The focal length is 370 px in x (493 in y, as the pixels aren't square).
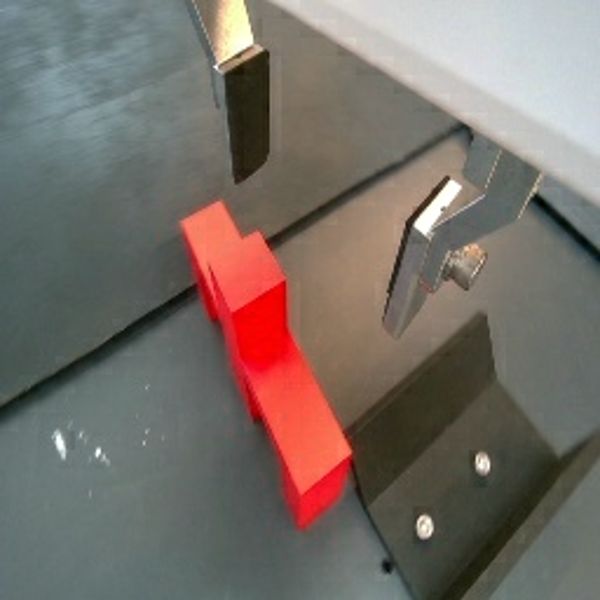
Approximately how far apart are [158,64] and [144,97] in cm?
2.2

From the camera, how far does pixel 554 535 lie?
223 mm

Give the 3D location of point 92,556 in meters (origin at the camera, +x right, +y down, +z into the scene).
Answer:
(-0.121, 0.115, 0.220)

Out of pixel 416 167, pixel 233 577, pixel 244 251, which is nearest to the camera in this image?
pixel 244 251

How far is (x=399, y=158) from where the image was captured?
36.7cm

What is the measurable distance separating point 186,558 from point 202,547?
0.034 feet

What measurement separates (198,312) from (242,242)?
0.386 feet

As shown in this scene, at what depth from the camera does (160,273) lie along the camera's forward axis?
289mm

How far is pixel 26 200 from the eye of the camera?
0.25m

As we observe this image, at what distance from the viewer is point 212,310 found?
284mm

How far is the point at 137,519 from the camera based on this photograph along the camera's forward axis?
0.751 feet

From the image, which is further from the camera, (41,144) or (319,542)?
(41,144)

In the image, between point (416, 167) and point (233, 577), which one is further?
point (416, 167)

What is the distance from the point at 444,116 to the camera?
0.39 meters

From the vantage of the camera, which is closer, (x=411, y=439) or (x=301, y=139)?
(x=411, y=439)

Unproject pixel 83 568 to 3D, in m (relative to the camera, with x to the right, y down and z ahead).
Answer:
(-0.125, 0.119, 0.217)

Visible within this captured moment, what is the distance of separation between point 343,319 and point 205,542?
15.4 cm

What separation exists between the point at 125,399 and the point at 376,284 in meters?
0.21

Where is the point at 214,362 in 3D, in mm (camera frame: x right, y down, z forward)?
(-59, 34, 277)

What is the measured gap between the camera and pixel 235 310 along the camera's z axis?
6.92 inches

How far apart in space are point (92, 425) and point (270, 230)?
0.581 ft

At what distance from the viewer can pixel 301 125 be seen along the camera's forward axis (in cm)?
32.4

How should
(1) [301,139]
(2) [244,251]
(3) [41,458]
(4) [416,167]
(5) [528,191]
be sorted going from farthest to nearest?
(4) [416,167] > (1) [301,139] > (3) [41,458] > (2) [244,251] > (5) [528,191]
